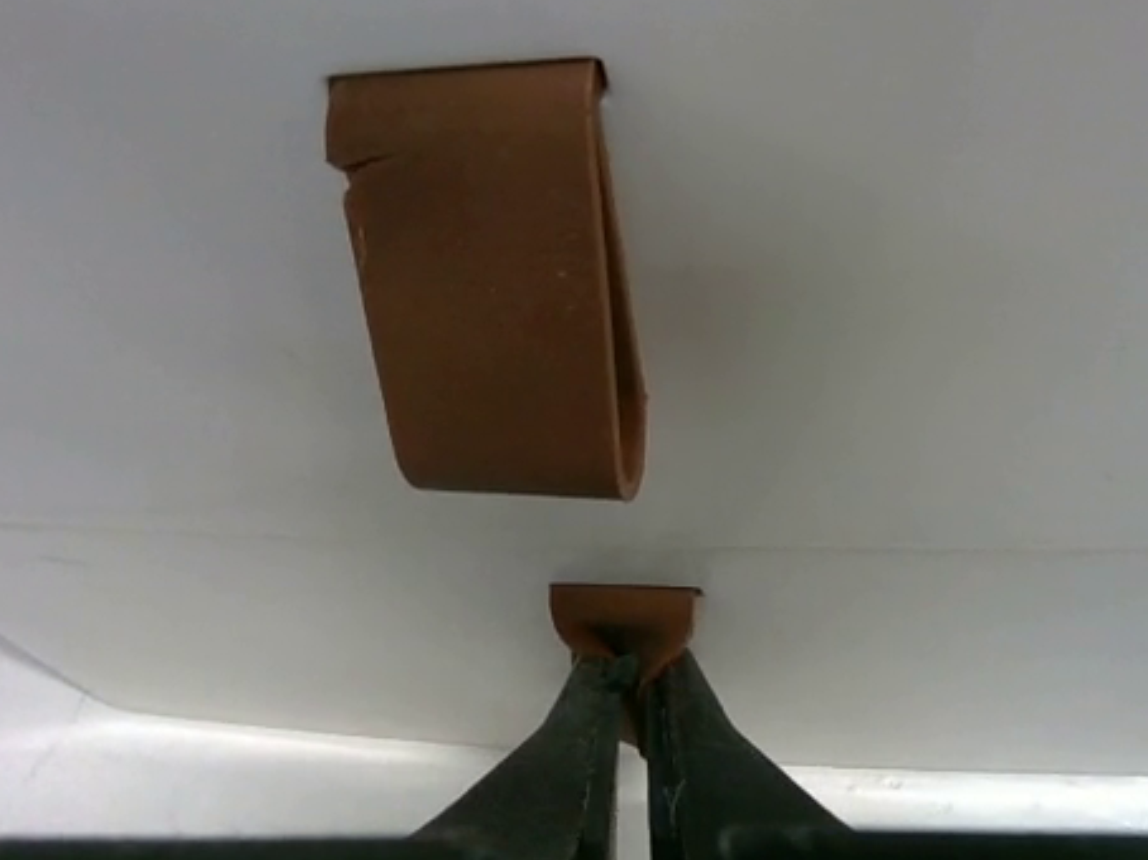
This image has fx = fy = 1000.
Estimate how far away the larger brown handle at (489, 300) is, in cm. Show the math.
True size: about 3.6 cm
Endpoints: (459, 69), (514, 491)
Apparent size = sqrt((514 - 459)^2 + (491 - 69)^2) = 426 px
Depth = focal length * true size / apparent size = 1000 * 3.6 / 426 = 8.5 cm
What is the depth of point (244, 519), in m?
0.135
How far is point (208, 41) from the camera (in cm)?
7.6
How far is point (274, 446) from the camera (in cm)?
11.9
